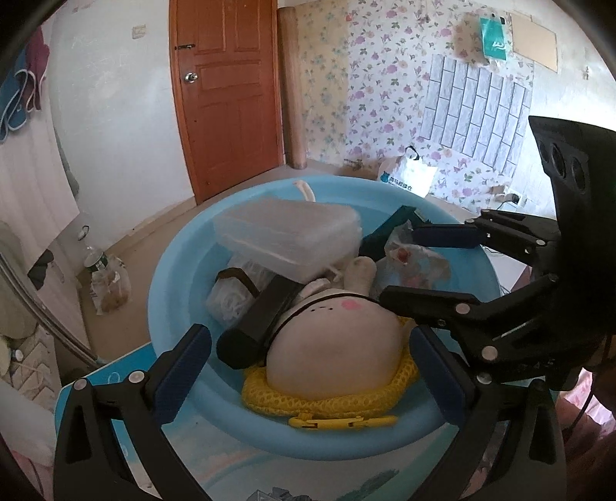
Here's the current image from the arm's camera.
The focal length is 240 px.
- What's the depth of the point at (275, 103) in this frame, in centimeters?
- about 159.3 centimeters
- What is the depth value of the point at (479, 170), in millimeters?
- about 1089 millimeters
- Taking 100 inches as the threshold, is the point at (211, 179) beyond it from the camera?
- no
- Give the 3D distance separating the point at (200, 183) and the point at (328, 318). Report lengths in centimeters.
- about 162.4 centimeters
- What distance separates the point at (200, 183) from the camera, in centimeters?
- about 144.5 centimeters
